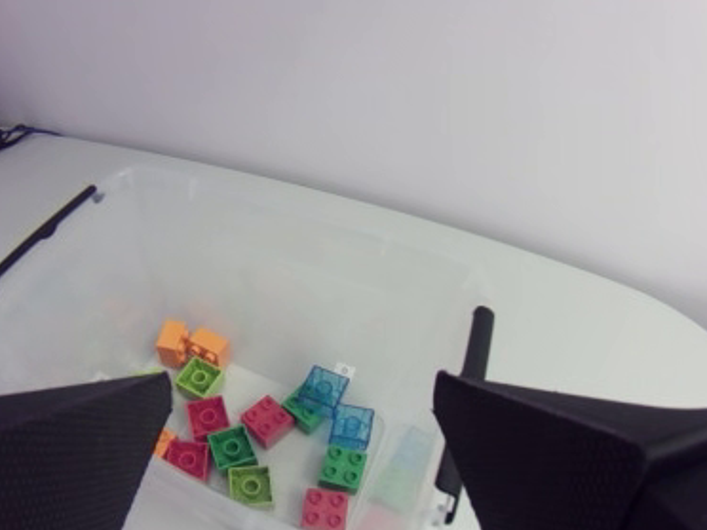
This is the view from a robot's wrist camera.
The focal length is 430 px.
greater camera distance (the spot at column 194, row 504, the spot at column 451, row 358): spot at column 451, row 358
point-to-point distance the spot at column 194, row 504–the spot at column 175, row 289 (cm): 24
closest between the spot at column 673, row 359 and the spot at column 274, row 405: spot at column 274, row 405
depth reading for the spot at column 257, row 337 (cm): 35
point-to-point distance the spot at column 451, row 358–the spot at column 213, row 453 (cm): 20
